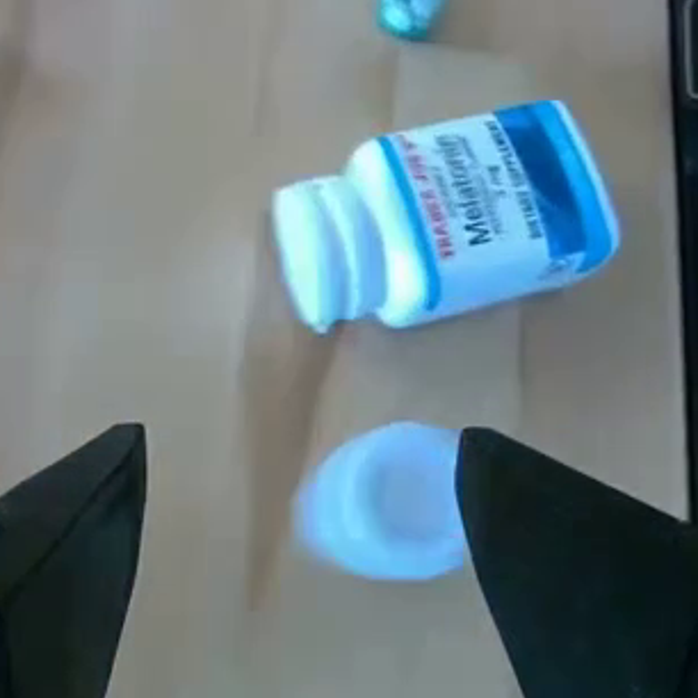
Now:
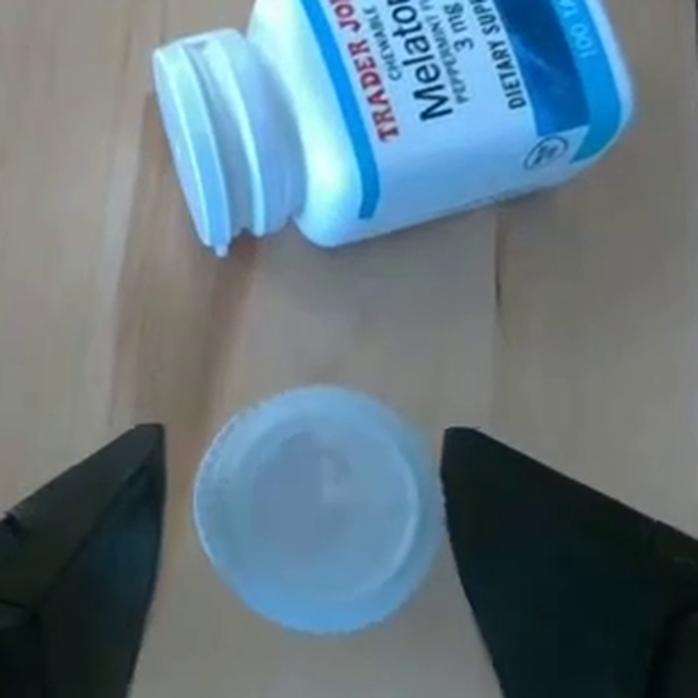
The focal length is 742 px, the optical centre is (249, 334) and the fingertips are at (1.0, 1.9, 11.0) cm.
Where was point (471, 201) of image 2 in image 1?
[502, 299]
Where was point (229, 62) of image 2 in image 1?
[338, 201]
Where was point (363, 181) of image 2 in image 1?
[429, 285]
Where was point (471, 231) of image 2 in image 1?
[501, 320]
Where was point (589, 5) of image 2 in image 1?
[587, 167]
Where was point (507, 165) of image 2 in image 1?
[528, 276]
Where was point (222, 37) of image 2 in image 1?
[332, 182]
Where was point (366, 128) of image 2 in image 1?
[431, 250]
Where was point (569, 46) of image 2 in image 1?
[573, 195]
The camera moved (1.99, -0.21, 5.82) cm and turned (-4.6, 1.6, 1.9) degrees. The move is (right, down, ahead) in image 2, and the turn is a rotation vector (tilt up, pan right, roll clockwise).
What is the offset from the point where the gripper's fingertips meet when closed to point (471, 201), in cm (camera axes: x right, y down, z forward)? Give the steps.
Same point in image 1: (502, 299)
Lens distortion: small
Without the rotation = (502, 299) rotated by (4.6, -1.6, -1.9) degrees = (479, 231)
Shift in y = 231 − 201 = 30 px
Pixels from centre = 231 − 334 = -103 px
Depth = (focal length × move down − pixels from centre × move ahead) ÷ shift = (742 × (-0.21) − (-103) × 5.82) ÷ 30 = (-155.82 − (-599.46)) ÷ 30 = 443.64 ÷ 30 = 14.8 cm
Right of the camera = (x − centre x) × depth ÷ focal length = (471 − 249) × 14.8 ÷ 742 = 4.4 cm
Down from the camera = (y − centre y) × depth ÷ focal length = (201 − 334) × 14.8 ÷ 742 = -2.7 cm
Offset = (right, down, depth) − fingertips = (4.4, -2.7, 14.8) − (1.0, 1.9, 11.0) = (3.4, -4.6, 3.8) cm
Is that point where the fingertips would close? no
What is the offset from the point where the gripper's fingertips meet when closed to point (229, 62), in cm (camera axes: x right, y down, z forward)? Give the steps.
Same point in image 1: (338, 201)
Lens distortion: small
Without the rotation = (338, 201) rotated by (4.6, -1.6, -1.9) degrees = (313, 136)
Shift in x = 313 − 229 = 84 px
Pixels from centre = 313 − 249 = 64 px
Depth = (focal length × move right − pixels from centre × move ahead) ÷ shift = (742 × 1.99 − 64 × 5.82) ÷ 84 = (1476.58 − 372.48) ÷ 84 = 1104.1 ÷ 84 = 13.1 cm
Right of the camera = (x − centre x) × depth ÷ focal length = (229 − 249) × 13.1 ÷ 742 = -0.4 cm
Down from the camera = (y − centre y) × depth ÷ focal length = (62 − 334) × 13.1 ÷ 742 = -4.8 cm
Offset = (right, down, depth) − fingertips = (-0.4, -4.8, 13.1) − (1.0, 1.9, 11.0) = (-1.4, -6.7, 2.1) cm
Is that point where the fingertips would close? no
